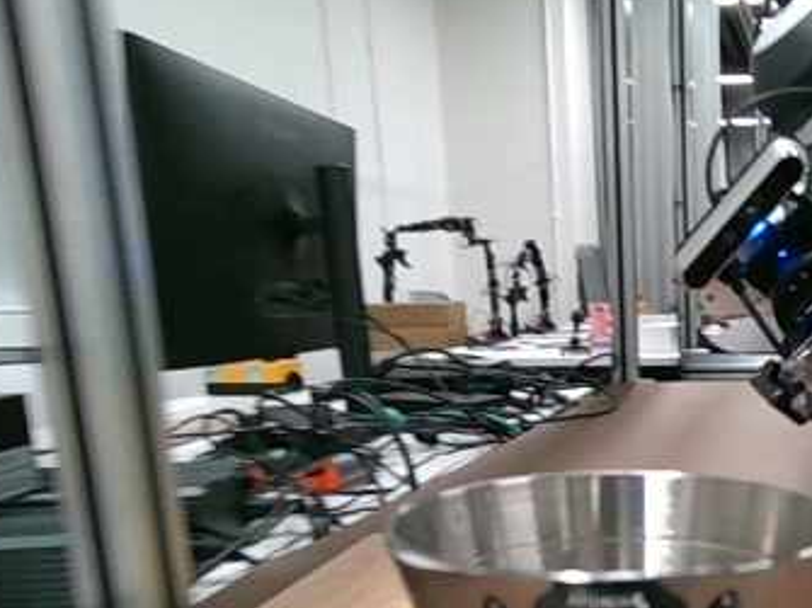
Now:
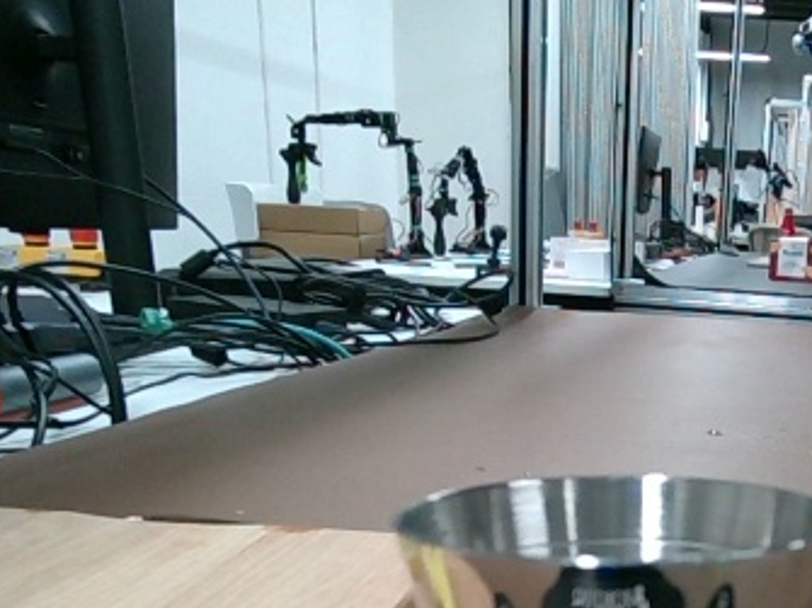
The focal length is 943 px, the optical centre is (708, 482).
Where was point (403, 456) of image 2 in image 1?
hidden
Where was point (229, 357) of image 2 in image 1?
[440, 439]
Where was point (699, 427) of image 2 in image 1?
[806, 465]
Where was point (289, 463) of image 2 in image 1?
hidden
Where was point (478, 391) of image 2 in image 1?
[637, 451]
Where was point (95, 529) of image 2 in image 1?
hidden
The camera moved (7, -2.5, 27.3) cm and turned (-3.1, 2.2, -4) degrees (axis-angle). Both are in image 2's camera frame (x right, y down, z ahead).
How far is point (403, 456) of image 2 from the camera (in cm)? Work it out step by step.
Same point in image 1: hidden, so can't triangulate
Depth ≈ 54.8 cm
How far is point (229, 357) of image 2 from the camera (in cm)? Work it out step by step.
Same point in image 1: (440, 439)
Lens distortion: small
With the camera's turn undone = (440, 439) rotated by (3.1, -2.2, 4) degrees = (405, 367)
Shift in x = 405 − 229 = 176 px
Pixels from centre = 405 − 708 = -303 px
Depth = (focal length × move right − pixels from centre × move ahead) ÷ shift = (943 × 7 − (-303) × 27.3) ÷ 176 = (6601 − (-8271.9)) ÷ 176 = 14872.9 ÷ 176 = 84.5 cm
